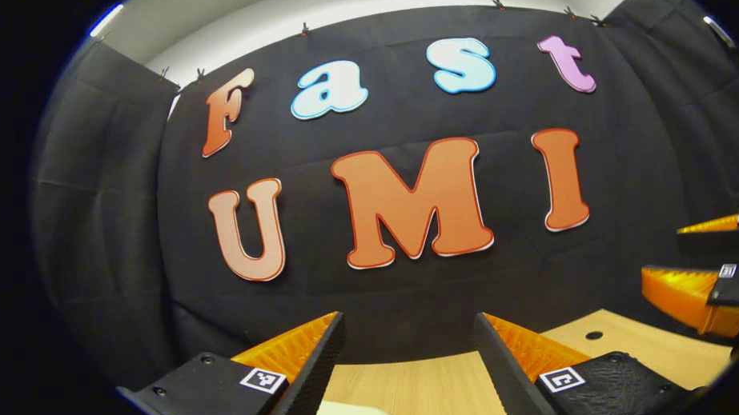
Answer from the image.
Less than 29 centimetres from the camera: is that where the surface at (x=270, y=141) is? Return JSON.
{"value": false}
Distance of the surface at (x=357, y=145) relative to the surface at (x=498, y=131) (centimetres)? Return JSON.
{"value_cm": 39}
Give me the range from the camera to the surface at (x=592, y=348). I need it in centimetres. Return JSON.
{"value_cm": 34}
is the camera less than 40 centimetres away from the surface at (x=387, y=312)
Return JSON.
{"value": false}
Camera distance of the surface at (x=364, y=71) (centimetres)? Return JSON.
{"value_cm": 64}
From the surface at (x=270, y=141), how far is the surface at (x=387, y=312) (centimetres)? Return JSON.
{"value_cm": 64}
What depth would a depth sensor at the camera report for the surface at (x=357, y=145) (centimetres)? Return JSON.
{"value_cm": 65}
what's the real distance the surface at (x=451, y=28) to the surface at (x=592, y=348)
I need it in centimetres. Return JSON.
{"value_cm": 113}
